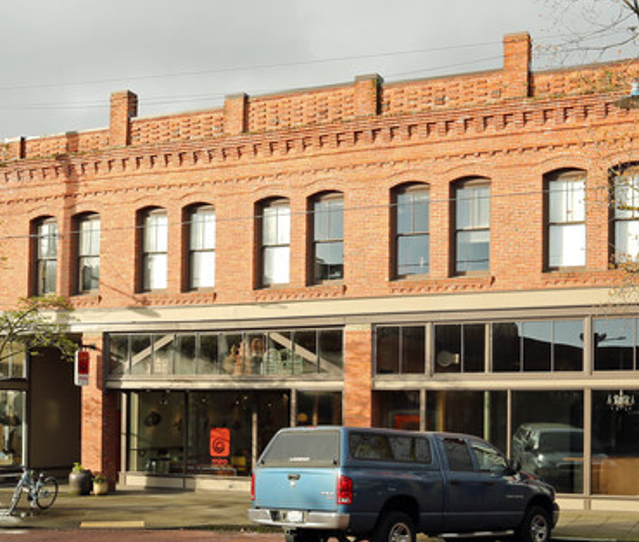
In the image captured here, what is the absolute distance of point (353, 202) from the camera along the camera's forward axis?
80.8 ft

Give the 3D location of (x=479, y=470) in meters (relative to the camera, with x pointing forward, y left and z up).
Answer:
(15.93, -2.43, -3.04)

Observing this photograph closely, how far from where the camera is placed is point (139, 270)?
27.1 m

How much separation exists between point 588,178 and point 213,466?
37.6 ft

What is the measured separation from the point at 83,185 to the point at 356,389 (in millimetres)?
9429

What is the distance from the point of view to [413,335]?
77.6ft

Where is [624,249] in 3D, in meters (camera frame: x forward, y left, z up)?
(22.10, -6.39, 0.45)

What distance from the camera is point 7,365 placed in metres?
29.2

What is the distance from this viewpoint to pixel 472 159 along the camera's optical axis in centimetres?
2346

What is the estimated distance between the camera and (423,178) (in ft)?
78.5

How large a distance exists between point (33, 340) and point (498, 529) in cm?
1371

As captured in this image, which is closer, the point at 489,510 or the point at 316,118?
the point at 489,510

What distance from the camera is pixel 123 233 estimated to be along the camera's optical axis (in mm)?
27182

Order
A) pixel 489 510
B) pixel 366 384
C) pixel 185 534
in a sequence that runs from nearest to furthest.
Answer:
pixel 489 510
pixel 185 534
pixel 366 384

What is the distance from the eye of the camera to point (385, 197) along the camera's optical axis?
79.6ft

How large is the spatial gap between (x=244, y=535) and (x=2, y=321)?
7.74 metres

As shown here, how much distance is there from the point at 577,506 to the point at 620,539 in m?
4.47

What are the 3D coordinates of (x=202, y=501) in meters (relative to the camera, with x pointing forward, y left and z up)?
(23.98, 2.67, -5.29)

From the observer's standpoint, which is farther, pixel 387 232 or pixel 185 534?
pixel 387 232

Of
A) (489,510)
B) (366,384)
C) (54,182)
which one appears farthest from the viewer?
(54,182)

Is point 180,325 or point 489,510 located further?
point 180,325

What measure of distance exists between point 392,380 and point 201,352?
5.23m

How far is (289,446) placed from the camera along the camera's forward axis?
1500cm
